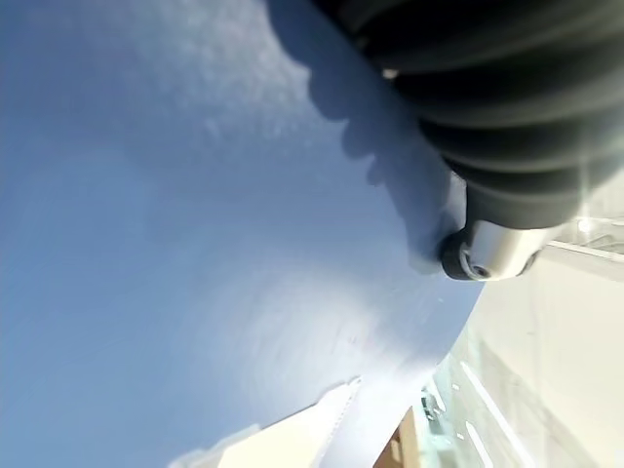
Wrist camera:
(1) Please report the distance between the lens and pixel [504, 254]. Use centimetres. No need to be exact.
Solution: Depth: 8cm.
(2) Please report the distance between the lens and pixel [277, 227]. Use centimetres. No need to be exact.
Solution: Depth: 6cm.
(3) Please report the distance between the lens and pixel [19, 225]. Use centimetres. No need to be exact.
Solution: Depth: 4cm.
